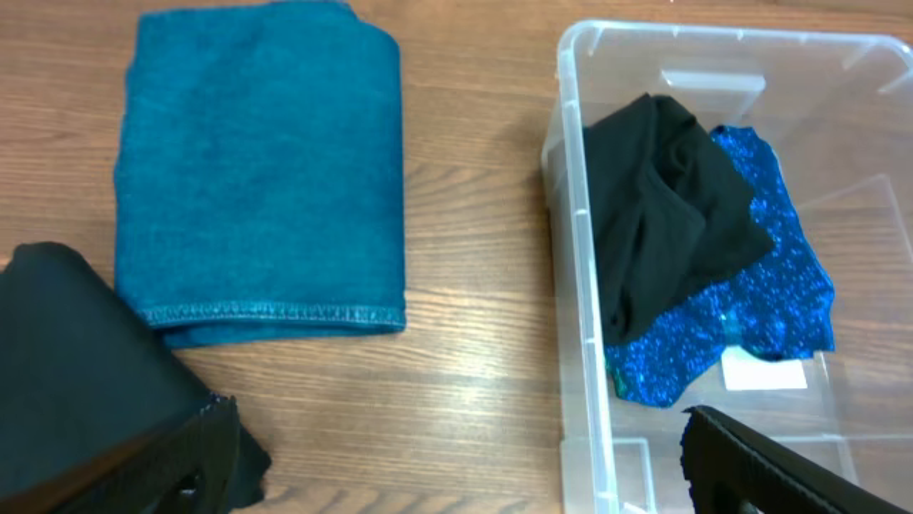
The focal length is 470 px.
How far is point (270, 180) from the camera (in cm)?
35.7
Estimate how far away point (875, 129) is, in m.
0.36
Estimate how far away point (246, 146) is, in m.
0.36
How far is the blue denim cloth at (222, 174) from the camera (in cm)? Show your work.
Actual size ≈ 22.3 cm
Edges: (114, 176), (400, 171)
Size in the image = √((400 - 114)² + (176 - 171)²) = 286 px
Depth = focal length · actual size / size in the image = 470 · 22.3 / 286 = 36.6 cm
